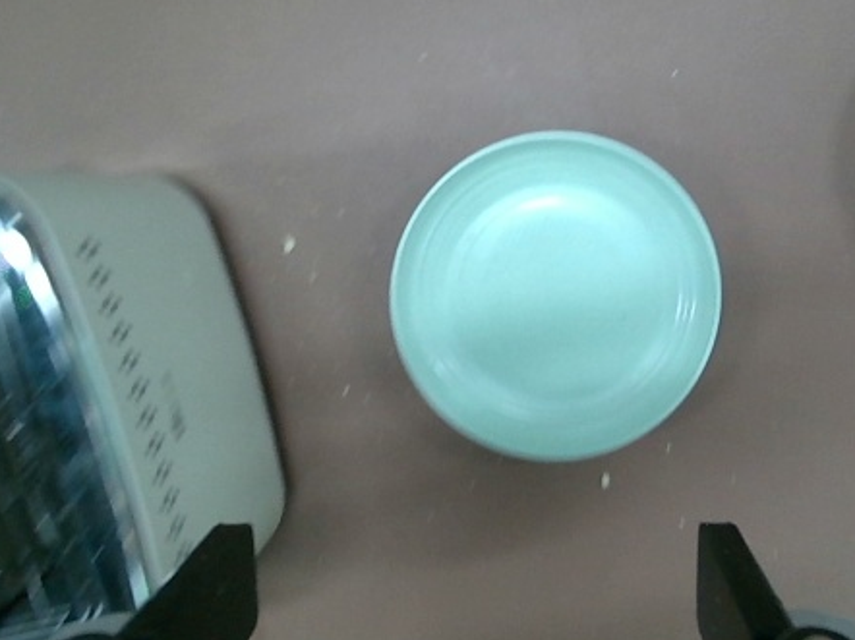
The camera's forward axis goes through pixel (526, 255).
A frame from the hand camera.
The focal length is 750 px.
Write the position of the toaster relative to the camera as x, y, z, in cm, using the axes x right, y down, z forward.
(-17.8, 6.9, 30.2)

